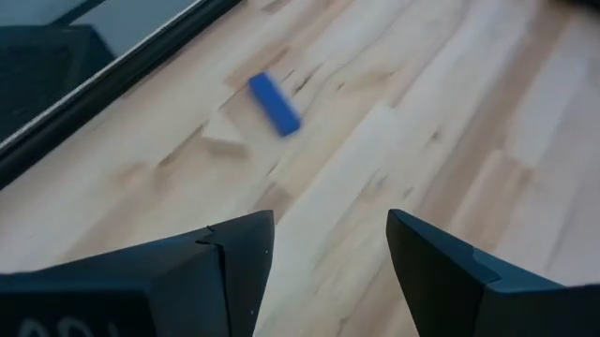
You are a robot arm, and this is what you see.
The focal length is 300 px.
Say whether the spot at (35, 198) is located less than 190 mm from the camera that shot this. No
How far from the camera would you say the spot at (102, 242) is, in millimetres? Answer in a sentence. It's 273 mm away.
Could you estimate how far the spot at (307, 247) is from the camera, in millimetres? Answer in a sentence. It's about 278 mm away.
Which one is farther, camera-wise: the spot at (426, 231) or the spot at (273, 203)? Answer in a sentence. The spot at (273, 203) is farther.
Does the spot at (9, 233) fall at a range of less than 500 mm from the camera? Yes
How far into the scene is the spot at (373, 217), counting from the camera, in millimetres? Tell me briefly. Estimated at 291 mm.
